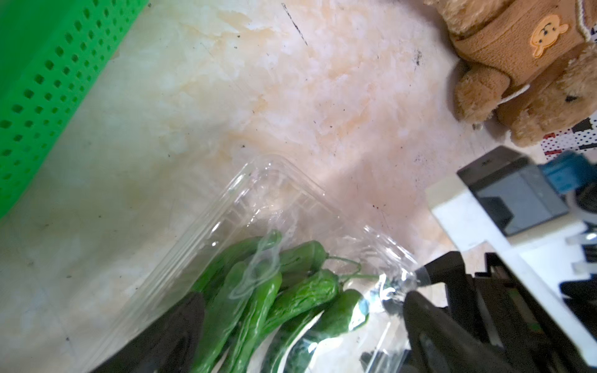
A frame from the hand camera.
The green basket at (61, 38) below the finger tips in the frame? No.
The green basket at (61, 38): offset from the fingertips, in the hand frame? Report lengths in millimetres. Left 114 mm, up 101 mm, forward 56 mm.
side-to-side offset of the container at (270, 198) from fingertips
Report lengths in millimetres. Left 25 mm.
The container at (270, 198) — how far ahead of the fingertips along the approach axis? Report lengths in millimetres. Around 92 mm.
